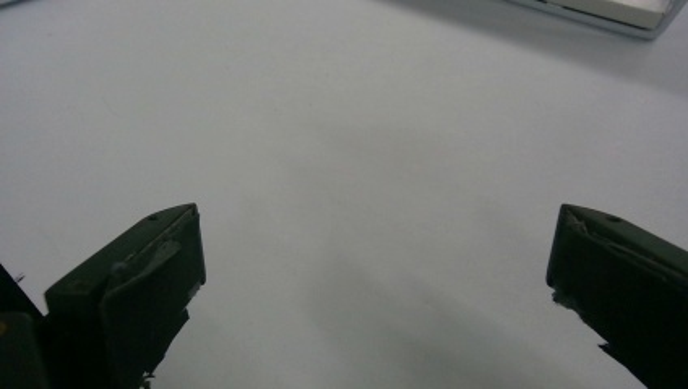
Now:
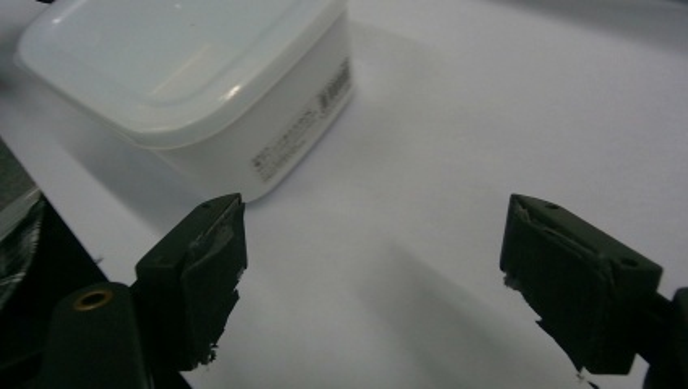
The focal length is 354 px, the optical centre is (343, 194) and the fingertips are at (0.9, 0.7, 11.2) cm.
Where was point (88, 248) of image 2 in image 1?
[6, 266]
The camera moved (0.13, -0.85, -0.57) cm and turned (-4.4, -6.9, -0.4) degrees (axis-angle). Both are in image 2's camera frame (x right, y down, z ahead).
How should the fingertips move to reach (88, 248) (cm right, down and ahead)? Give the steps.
Same point in image 1: (6, 266)
Lens distortion: small
Corrected for the turn = (6, 266) rotated by (4.4, 6.9, 0.4) degrees = (82, 231)
Parallax in y = 231 - 248 = -17 px
Pixels from centre = 231 - 194 = 37 px
Depth = (focal length * move down - pixels from centre * move ahead) / parallax = (354 * (-0.85) - 37 * (-0.57)) / (-17) = (-300.9 - (-21.09)) / (-17) = -279.81 / (-17) = 16.5 cm
Right of the camera = (x - centre x) * depth / focal length = (88 - 343) * 16.5 / 354 = -11.9 cm
Down from the camera = (y - centre y) * depth / focal length = (248 - 194) * 16.5 / 354 = 2.5 cm
From the fingertips = (right, down, depth) - fingertips = (-11.9, 2.5, 16.5) - (0.9, 0.7, 11.2) = (-12.8, 1.8, 5.3) cm
Is that point where the fingertips would close? no
